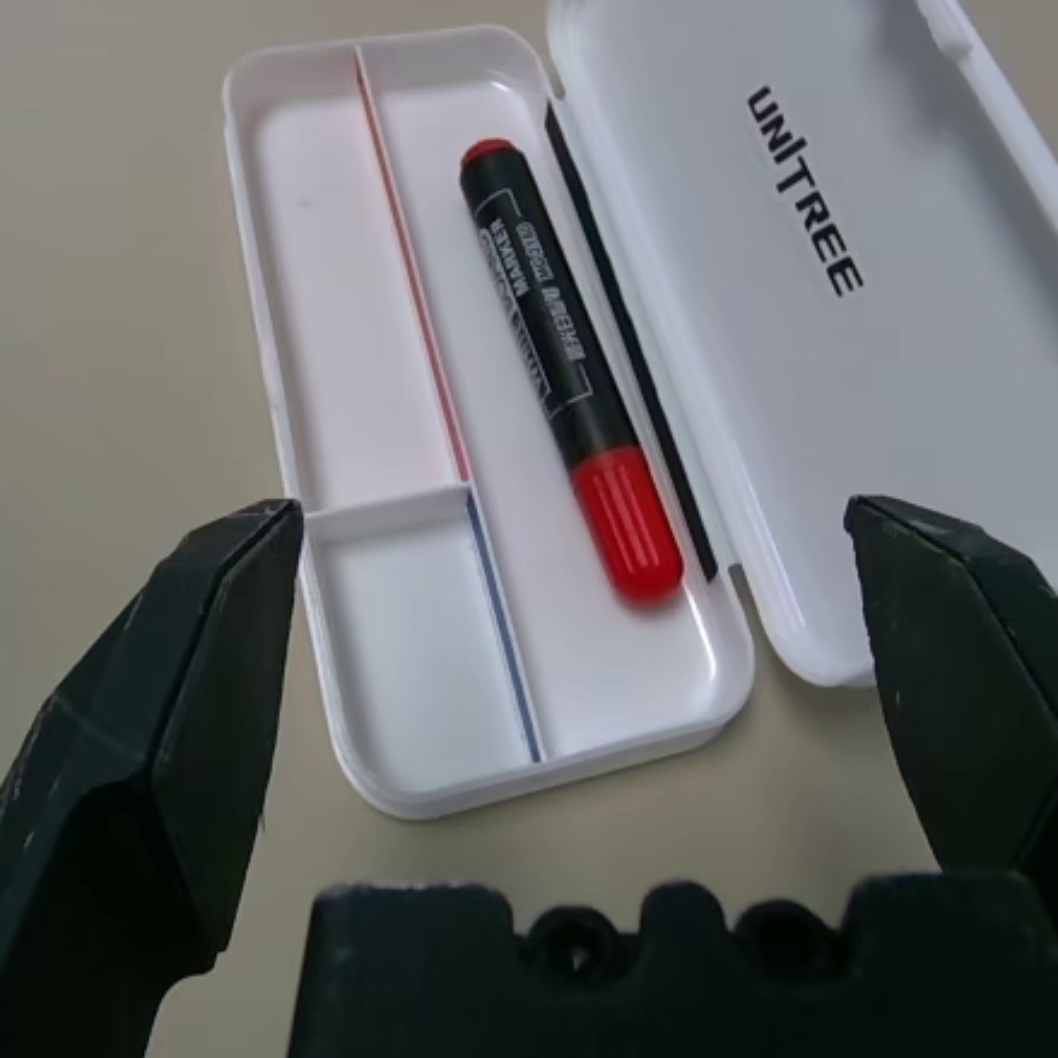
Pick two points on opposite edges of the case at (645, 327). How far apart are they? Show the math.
True size ≈ 15.7 cm
Edge pixels: (283, 469), (1057, 166)
Size in the image = √((1057 - 283)² + (469 - 166)²) = 831 px
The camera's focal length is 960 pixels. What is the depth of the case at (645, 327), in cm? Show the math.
Depth = focal length × true size / size in the image = 960 × 15.7 / 831 = 18.1 cm
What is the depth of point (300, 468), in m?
0.214
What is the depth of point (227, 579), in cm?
9.5
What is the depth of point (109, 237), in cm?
24.0
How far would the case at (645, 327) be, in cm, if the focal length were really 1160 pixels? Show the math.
Depth = focal length × true size / size in the image = 1160 × 15.7 / 831 = 21.9 cm
